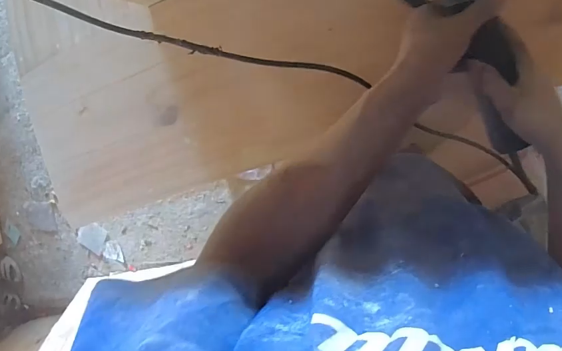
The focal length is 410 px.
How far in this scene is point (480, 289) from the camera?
0.878ft

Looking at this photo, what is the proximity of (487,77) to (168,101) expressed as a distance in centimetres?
38.9

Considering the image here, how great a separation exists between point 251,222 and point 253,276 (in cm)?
5.0

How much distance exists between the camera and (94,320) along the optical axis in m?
0.28

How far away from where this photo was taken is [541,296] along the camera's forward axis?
27.4 centimetres

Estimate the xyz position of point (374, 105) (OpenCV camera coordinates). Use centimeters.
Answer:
(8.4, -6.3, 36.0)

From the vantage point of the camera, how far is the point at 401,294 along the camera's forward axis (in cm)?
26.1

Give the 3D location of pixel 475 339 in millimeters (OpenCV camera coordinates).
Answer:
(121, 108, 227)

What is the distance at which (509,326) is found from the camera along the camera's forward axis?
0.743ft

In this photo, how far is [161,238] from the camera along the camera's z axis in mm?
1535

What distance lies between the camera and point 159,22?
491 mm

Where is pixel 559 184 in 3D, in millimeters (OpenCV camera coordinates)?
(274, 8, 338)

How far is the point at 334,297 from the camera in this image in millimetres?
259

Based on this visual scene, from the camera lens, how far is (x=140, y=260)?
1566mm
